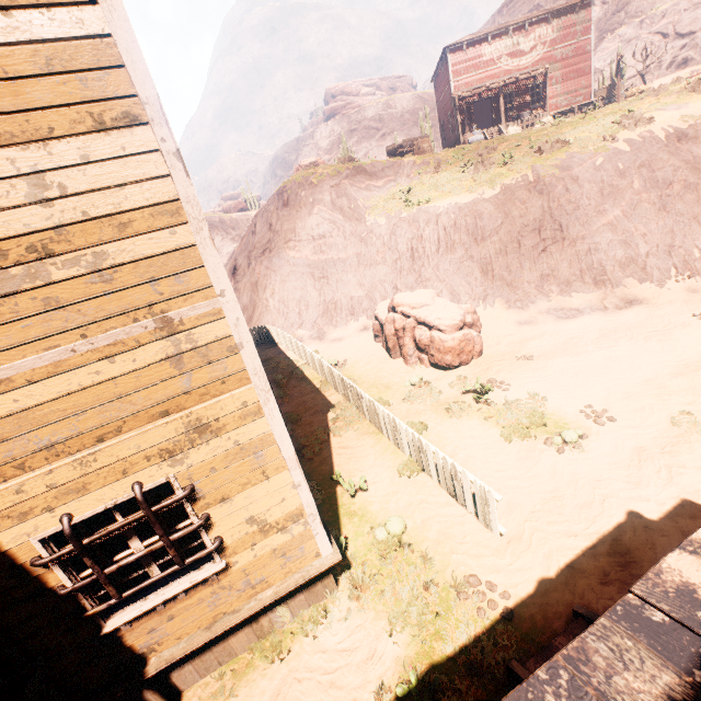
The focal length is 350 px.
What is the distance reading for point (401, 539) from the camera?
6.21 meters

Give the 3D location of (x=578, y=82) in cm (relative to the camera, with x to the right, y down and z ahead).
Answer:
(1709, -2004, 2623)

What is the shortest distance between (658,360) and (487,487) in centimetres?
692

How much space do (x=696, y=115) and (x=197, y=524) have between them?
22585 mm

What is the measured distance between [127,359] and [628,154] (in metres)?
19.3

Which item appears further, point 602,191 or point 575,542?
point 602,191

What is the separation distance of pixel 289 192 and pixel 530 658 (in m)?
23.6

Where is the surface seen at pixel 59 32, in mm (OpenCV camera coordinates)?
(-2295, -2511, 2766)

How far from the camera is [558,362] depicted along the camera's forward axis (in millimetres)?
10281

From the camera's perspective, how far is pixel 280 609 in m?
5.25

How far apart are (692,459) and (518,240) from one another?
1121cm

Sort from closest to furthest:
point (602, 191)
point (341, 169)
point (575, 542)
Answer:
point (575, 542) → point (602, 191) → point (341, 169)

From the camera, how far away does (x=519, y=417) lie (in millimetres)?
8188

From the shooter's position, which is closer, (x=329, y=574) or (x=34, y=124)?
(x=34, y=124)

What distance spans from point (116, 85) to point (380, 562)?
23.1 feet

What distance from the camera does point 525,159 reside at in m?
16.9

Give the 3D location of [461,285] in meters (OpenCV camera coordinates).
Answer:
(5.04, -2.95, 15.88)

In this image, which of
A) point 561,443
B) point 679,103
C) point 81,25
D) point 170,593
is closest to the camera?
point 81,25

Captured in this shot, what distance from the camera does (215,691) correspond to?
486cm

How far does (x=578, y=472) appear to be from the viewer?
660cm

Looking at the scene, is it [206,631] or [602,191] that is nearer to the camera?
[206,631]

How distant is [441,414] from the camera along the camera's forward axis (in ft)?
30.5

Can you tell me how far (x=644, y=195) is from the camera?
13766 mm
